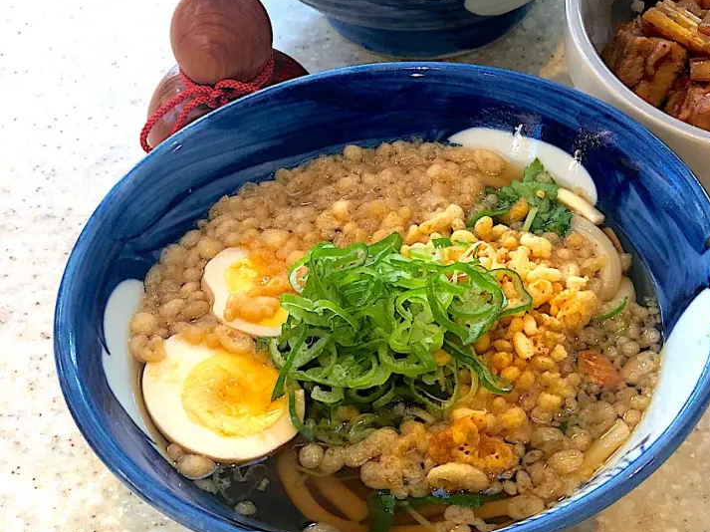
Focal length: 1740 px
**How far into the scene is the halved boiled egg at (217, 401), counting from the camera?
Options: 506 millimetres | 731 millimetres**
506 millimetres

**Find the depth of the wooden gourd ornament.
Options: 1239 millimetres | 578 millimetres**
578 millimetres

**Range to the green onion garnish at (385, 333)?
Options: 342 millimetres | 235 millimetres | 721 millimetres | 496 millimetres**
496 millimetres

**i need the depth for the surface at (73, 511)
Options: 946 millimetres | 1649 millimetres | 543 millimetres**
543 millimetres

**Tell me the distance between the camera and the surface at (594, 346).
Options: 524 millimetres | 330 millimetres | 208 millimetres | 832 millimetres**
524 millimetres

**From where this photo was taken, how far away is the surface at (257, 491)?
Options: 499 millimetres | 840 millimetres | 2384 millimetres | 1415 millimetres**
499 millimetres

